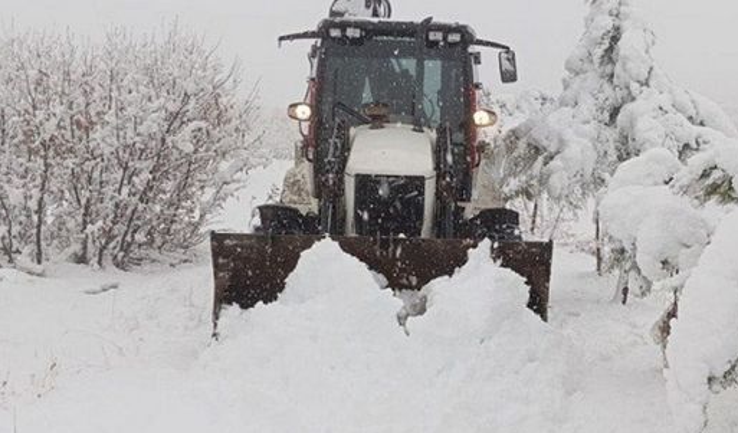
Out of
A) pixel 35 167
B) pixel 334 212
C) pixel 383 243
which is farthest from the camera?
pixel 35 167

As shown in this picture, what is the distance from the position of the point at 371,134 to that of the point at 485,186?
1.82m

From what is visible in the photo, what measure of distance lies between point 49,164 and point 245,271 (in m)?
5.03

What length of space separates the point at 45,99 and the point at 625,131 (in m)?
7.65

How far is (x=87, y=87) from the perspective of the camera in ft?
35.3

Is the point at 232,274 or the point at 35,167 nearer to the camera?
the point at 232,274

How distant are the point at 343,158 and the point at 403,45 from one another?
1419mm

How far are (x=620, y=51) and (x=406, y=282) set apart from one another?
6561mm

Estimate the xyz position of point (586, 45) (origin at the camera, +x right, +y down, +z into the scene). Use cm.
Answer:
(320, -252, 1200)

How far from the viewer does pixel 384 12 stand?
11111mm

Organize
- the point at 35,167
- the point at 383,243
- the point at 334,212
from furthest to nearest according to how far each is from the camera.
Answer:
the point at 35,167 → the point at 334,212 → the point at 383,243

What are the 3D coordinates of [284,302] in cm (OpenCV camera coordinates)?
(-63, 65, 624)

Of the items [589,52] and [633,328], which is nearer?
[633,328]

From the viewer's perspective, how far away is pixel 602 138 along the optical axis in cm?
1164

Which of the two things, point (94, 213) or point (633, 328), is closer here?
point (633, 328)

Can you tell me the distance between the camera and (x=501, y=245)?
653cm

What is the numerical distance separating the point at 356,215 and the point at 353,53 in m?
1.77

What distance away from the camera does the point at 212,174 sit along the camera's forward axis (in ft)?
39.2

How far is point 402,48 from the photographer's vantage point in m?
8.23

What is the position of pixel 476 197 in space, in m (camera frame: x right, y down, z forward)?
(1.14, -0.20, 8.62)

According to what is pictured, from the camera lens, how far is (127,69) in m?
11.1

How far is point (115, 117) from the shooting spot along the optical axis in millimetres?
10492

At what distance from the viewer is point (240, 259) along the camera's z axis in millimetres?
6544
